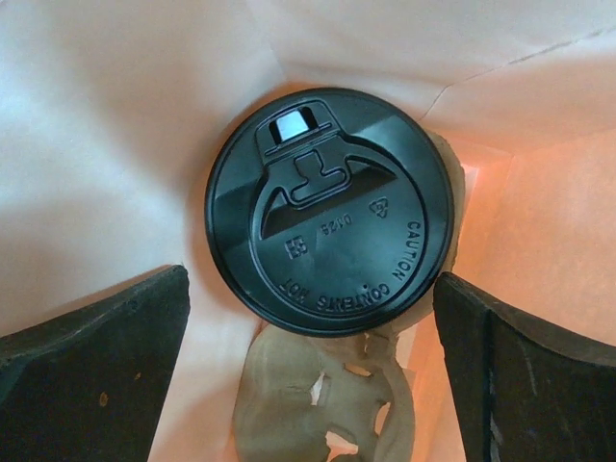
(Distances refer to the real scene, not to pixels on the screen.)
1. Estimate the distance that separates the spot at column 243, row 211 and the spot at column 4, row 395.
9.1 centimetres
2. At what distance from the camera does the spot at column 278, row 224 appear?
14.7 centimetres
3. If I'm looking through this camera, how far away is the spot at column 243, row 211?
14.8 centimetres
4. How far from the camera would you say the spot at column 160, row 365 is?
12.5 centimetres
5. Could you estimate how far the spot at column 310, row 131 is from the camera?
14.7 centimetres
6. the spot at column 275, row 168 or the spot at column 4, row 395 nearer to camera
the spot at column 4, row 395
